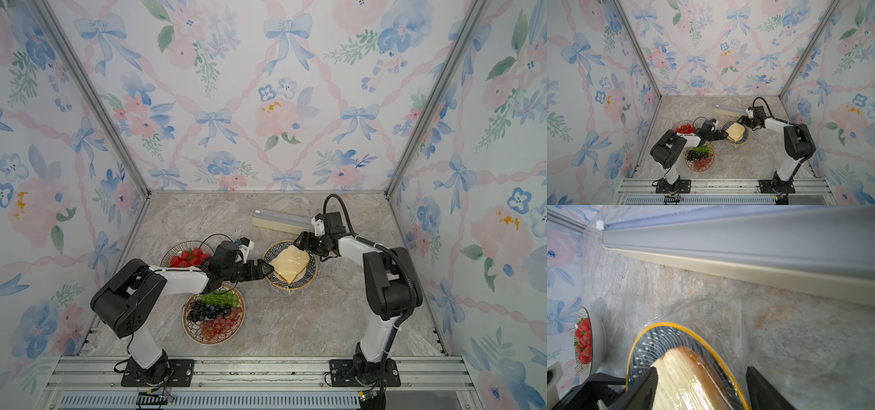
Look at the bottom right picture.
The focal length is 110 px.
Q1. how do i move the hand so it points straight at the bread at [681, 382], left/right and up/down
Measure in cm. No need to be exact. Say it as you would aloud.
A1. two centimetres to the left; three centimetres down

